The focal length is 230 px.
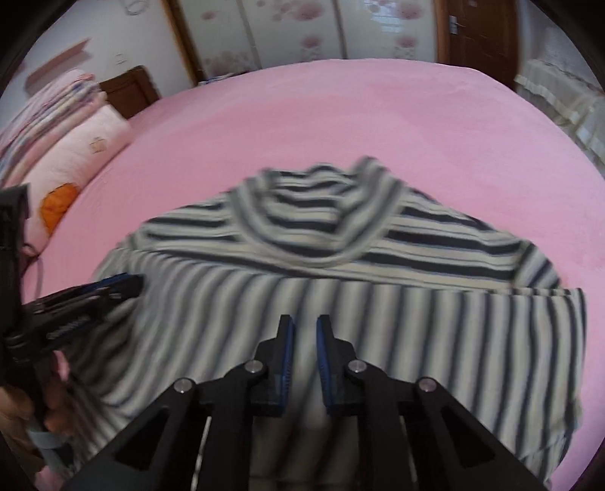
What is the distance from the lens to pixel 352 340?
118 mm

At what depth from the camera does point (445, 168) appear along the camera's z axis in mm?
191

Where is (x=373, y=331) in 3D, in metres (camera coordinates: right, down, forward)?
(0.038, 0.039, 0.119)

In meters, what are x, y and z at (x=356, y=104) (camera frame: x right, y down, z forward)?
(0.092, -0.274, 0.331)

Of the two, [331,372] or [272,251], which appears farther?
[272,251]

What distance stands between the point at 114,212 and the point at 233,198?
0.282 m

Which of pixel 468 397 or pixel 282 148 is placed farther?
pixel 282 148

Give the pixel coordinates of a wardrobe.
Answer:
(295,34)

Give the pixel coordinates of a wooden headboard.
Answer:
(128, 90)

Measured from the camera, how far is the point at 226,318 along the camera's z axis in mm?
140

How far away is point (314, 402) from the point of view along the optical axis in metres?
0.101

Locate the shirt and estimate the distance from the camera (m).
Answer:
(340, 241), 0.158 m

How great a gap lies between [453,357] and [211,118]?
630mm

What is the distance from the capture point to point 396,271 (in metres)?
0.138

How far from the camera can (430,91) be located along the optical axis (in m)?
0.358

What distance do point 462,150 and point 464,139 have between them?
0.040 m

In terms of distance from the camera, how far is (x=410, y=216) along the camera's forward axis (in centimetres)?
14.7

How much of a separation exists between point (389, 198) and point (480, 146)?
0.205 meters

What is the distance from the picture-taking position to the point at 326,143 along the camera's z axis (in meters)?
0.253

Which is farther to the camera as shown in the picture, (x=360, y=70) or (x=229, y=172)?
(x=360, y=70)
